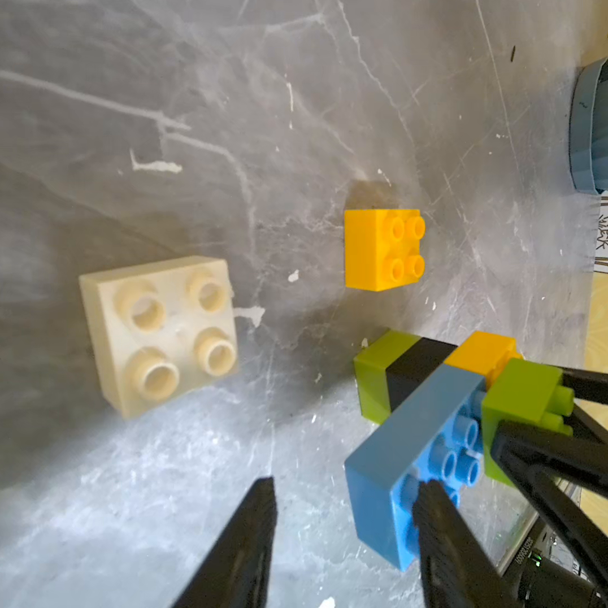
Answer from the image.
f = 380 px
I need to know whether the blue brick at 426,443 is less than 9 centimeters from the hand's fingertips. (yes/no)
Yes.
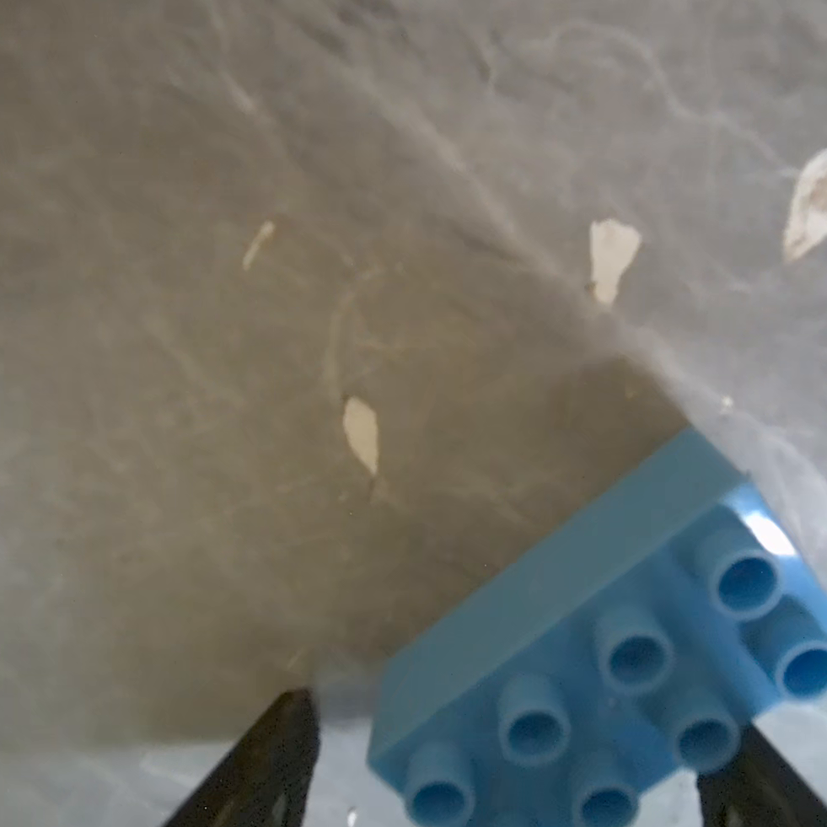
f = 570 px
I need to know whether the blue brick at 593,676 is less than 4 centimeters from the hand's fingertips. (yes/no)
Yes.
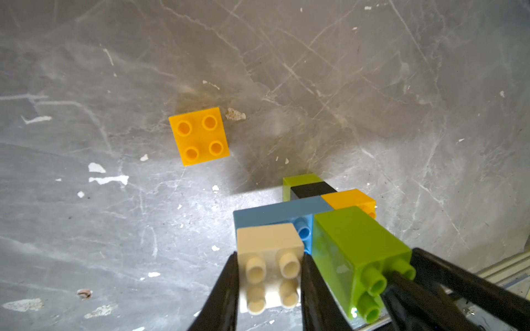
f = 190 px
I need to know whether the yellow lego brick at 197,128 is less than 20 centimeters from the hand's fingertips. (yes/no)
Yes.
